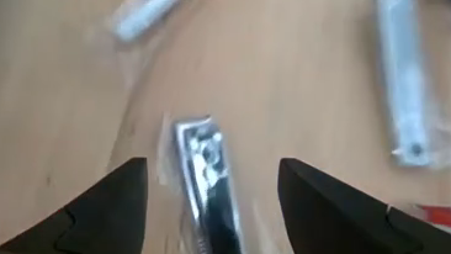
Determine the vertical component, in the gripper camera image, of the silvery nail clipper seen at (x=210, y=220)'s offset from the gripper's pointing line. Use cm. A rough figure will do. Use signs: + is up.
-3
how far away is the silvery nail clipper seen at (x=210, y=220) from the camera in this shot
Use cm. A rough figure will do.
14
